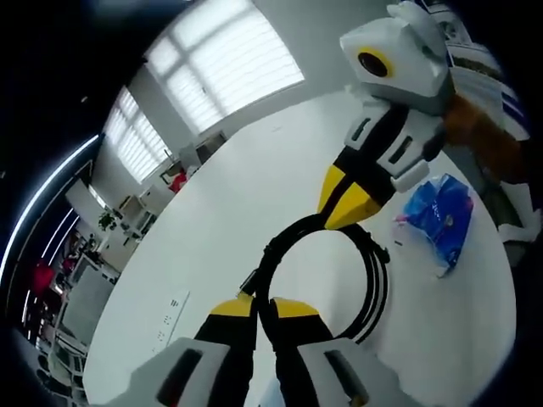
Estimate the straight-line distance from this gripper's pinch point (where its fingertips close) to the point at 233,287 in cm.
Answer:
18.2

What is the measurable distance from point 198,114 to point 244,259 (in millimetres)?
2511

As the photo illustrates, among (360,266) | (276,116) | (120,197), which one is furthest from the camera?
(120,197)

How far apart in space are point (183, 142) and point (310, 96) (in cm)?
203.0

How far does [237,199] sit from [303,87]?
1.764 m

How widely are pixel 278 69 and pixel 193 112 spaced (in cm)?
133.4

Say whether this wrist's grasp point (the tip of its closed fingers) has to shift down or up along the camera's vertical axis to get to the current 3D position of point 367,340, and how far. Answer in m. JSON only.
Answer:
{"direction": "down", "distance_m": 0.084}

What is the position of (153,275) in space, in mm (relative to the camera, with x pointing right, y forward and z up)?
(-346, 444, -182)

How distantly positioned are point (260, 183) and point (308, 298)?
0.362 meters

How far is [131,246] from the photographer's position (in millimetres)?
2335

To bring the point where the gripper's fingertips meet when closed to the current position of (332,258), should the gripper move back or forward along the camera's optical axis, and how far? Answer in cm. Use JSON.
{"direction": "forward", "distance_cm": 11.4}

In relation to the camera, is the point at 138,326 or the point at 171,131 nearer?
the point at 138,326

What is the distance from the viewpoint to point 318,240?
0.272 meters

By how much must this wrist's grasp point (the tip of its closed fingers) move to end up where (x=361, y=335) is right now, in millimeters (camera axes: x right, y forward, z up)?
(97, 12, -73)

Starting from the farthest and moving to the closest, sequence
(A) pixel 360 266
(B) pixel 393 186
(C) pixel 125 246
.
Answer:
(C) pixel 125 246 → (A) pixel 360 266 → (B) pixel 393 186

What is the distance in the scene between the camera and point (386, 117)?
11.0 centimetres

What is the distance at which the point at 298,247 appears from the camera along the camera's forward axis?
283mm

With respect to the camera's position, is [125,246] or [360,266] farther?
[125,246]

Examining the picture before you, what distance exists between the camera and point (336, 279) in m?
0.212

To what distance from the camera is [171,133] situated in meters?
2.426

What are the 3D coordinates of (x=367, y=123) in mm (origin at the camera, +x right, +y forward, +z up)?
(86, 125, 79)

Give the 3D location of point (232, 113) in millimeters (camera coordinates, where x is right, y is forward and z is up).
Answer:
(-453, 2007, 1291)

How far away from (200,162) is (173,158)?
121.4 centimetres

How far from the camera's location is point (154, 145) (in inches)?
107.75

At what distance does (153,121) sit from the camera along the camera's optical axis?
231.0 cm

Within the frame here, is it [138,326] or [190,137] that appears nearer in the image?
[138,326]

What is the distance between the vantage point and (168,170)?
2394 millimetres
